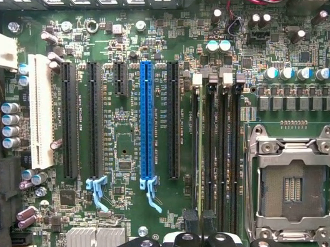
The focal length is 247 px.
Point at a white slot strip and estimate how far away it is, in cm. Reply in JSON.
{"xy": [41, 112], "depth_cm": 18.7}
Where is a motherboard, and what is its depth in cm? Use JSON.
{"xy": [125, 127], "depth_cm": 20.0}
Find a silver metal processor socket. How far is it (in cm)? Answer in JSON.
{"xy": [293, 187], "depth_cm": 19.9}
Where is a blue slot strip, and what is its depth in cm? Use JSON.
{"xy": [147, 121], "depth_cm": 19.3}
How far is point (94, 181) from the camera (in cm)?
18.9
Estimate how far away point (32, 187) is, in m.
0.202
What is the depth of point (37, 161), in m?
0.187
